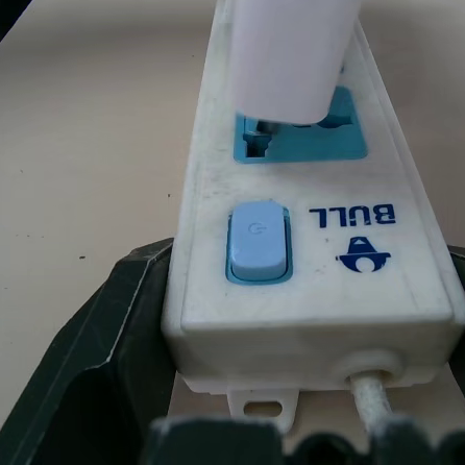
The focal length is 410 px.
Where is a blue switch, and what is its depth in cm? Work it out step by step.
Location: (258, 233)
Opposite edges: (228, 241), (286, 241)
Size in pixels = 286 - 228 = 58 px
True size ≈ 1.1 cm
Distance from the camera = focal length × true size / size in pixels = 410 × 1.1 / 58 = 7.8 cm
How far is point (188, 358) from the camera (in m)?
0.07
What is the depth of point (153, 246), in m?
0.08
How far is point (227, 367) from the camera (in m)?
0.08
